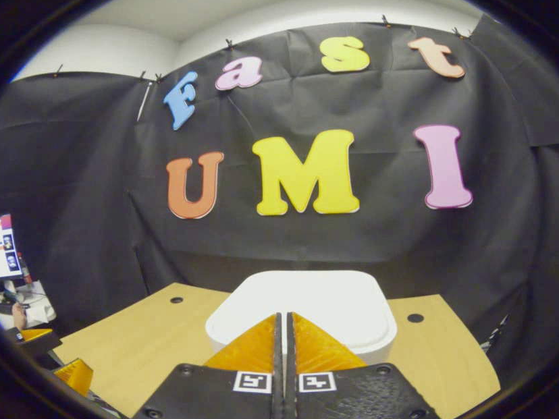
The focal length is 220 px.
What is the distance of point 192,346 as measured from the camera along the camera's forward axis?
0.455 m

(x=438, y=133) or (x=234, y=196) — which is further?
(x=234, y=196)

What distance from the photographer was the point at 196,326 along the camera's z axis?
0.559m

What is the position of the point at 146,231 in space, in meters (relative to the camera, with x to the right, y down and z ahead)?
(-0.673, 0.113, 0.937)

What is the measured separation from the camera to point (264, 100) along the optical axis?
738 mm

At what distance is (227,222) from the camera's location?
801 mm

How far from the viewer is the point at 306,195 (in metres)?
0.696

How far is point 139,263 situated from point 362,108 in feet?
4.259

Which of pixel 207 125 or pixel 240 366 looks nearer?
pixel 240 366

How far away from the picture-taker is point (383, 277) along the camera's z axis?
62.8 centimetres

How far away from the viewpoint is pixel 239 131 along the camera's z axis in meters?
0.778

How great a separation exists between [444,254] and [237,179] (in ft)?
2.592

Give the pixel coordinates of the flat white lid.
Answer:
(325, 301)

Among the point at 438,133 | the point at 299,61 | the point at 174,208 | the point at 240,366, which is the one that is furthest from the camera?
the point at 174,208

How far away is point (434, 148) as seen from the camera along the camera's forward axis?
20.35 inches

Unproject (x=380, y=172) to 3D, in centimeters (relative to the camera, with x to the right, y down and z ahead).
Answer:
(30.8, -13.3, 60.7)

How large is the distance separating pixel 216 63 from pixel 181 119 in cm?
37.7

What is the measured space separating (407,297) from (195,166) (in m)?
1.006
